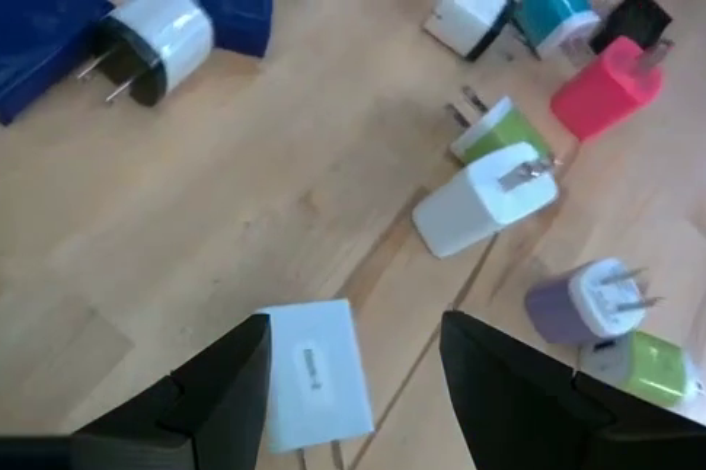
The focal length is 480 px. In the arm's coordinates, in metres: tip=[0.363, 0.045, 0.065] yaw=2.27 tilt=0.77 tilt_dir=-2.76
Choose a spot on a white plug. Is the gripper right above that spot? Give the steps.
White plug: pixel (313, 392)
Where the gripper would land: (303, 372)
Offset right in the picture: about 0.003 m
Offset up in the picture: about -0.007 m
Picture right, in the arm's axes = (cos(yaw), sin(yaw)) = (cos(2.27), sin(2.27)) = (-0.644, 0.765)
Picture up, in the arm's axes = (-sin(yaw), cos(yaw)) = (-0.765, -0.644)
Move = offset right * picture right + offset up * picture up = 0.003 * (-0.644, 0.765) + (-0.007) * (-0.765, -0.644) = (0.003, 0.007) m
Goal = tip + move = (0.363, 0.045) + (0.003, 0.007) = (0.366, 0.052) m
Length of the move = sqrt(0.003^2 + 0.007^2) = 0.008 m
Lined up (within 0.02 m)? 0.008 < 0.02, so yes
